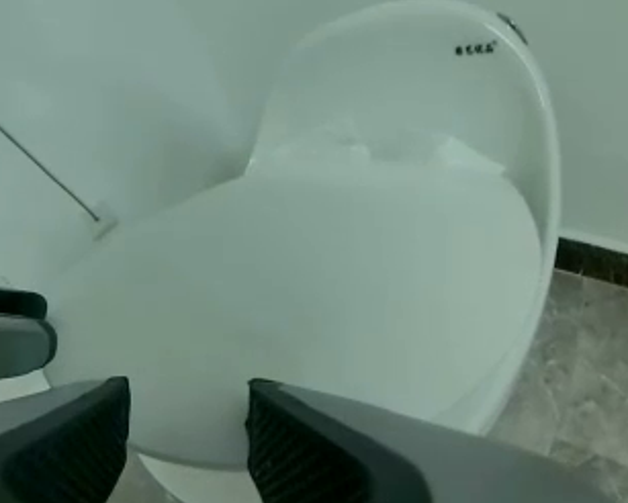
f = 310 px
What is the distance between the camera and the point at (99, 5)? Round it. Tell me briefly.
It's 52 cm away.
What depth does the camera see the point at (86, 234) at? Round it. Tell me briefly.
It's about 66 cm away.
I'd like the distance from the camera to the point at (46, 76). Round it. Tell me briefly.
Somewhere near 47 cm.
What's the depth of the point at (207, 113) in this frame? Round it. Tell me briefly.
Depth: 89 cm.
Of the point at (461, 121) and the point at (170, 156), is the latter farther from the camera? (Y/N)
Y.
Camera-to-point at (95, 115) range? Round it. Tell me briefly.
60 cm.
